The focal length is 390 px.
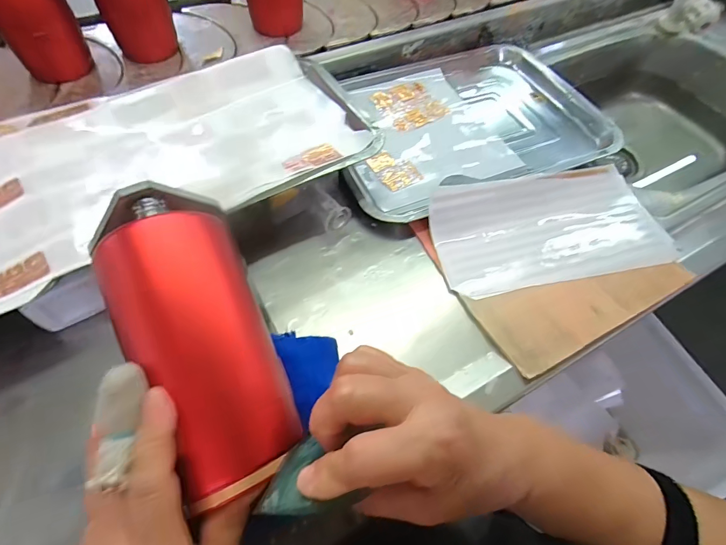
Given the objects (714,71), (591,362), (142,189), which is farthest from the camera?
(591,362)

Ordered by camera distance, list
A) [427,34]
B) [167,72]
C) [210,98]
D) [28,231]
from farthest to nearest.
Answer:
[427,34], [167,72], [210,98], [28,231]

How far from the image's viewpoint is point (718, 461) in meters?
0.81

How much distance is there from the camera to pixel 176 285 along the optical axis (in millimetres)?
239

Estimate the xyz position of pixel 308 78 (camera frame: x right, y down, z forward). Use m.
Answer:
(-0.065, -0.229, 0.456)

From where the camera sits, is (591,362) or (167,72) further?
(591,362)

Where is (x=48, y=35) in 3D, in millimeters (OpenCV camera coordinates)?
(-359, -270, 440)

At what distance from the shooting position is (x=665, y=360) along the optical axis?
83.9cm

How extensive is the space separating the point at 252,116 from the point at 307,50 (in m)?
0.18

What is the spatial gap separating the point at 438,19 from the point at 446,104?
168 mm

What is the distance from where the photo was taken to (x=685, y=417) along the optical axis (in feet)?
2.77

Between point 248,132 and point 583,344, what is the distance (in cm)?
38.9

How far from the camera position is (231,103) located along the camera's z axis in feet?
1.42

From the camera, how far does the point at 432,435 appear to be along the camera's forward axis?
0.18m

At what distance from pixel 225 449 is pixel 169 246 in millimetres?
127

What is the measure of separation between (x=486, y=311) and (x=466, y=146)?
241 millimetres

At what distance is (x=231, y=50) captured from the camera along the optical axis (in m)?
0.54

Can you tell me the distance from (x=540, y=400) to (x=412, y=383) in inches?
39.78

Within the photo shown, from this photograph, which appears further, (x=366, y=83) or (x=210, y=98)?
(x=366, y=83)

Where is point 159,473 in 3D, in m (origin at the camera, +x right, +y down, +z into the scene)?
(-0.100, 0.098, 0.189)

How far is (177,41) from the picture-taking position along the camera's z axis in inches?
20.78

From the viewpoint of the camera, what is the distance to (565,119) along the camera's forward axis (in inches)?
20.68

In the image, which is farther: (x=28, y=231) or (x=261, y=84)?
(x=261, y=84)
